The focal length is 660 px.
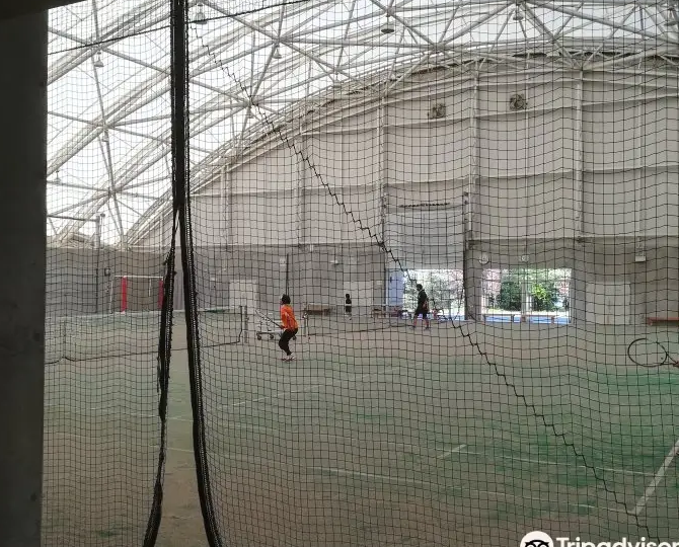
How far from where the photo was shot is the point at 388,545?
4115mm

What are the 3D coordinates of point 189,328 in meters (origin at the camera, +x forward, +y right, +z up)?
(3.73, -0.85, -0.31)

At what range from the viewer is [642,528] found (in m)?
4.50

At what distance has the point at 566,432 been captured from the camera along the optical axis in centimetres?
757

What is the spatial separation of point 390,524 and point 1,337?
2990mm

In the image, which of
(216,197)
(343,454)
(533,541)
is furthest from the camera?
(216,197)

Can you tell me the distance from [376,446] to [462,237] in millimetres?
19528

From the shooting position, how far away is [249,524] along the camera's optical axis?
4491 mm

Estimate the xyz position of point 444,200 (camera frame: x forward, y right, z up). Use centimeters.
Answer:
(2588, 407, 285)

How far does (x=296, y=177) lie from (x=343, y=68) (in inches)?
206

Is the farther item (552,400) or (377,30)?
(377,30)

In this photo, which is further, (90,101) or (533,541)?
(90,101)

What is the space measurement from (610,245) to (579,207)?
1.77 metres

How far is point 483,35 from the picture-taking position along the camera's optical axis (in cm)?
2336

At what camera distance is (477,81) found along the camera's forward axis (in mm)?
24751

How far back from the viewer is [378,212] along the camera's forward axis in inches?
1034

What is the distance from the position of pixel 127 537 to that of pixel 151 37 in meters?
5.15

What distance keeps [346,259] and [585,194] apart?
30.8 ft

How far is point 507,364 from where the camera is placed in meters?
13.9

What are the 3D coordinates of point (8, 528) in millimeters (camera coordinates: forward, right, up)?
(2488, -1251, -964)

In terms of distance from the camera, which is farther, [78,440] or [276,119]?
[276,119]

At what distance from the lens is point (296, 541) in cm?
419

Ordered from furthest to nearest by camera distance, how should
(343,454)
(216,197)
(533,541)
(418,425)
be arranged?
(216,197) → (418,425) → (343,454) → (533,541)
